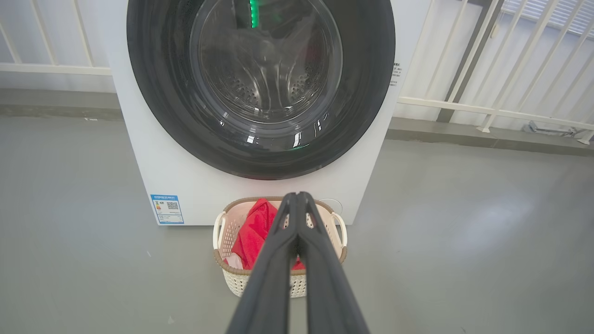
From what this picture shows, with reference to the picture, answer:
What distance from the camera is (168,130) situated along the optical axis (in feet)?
1.47

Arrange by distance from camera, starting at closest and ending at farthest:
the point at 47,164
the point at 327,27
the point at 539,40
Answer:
the point at 327,27
the point at 47,164
the point at 539,40

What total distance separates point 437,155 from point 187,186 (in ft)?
4.16

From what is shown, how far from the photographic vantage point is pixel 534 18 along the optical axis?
1.23m

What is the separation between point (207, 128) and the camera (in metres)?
0.47

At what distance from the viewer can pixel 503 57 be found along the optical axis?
136.8 cm

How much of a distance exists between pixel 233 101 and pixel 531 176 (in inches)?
60.51

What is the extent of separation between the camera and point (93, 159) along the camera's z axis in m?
0.90

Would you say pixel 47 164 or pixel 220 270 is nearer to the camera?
pixel 220 270

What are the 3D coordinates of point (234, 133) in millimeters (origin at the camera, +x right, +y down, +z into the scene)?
(-132, -58, 498)

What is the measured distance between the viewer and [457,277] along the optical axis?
0.60m

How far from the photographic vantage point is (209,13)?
1.285ft

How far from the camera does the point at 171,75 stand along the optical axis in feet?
1.33

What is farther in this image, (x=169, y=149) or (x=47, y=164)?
(x=47, y=164)

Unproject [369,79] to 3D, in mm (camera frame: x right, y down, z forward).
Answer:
(142, -156, 435)

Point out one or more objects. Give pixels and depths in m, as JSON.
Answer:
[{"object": "basket", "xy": [232, 280], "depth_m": 0.432}]

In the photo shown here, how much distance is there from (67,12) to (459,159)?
207.7cm

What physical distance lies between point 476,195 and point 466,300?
22.39 inches
